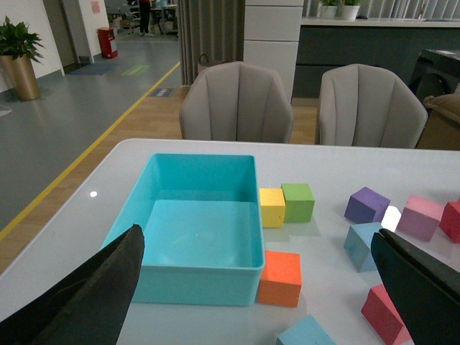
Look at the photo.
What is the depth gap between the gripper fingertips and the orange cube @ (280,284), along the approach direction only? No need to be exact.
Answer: 8 inches.
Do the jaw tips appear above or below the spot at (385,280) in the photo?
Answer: Above.
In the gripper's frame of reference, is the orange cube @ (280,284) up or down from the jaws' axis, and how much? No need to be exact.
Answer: Down: 11 inches.
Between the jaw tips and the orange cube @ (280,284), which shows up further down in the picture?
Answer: The orange cube @ (280,284).
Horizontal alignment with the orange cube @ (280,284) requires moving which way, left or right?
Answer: Right.
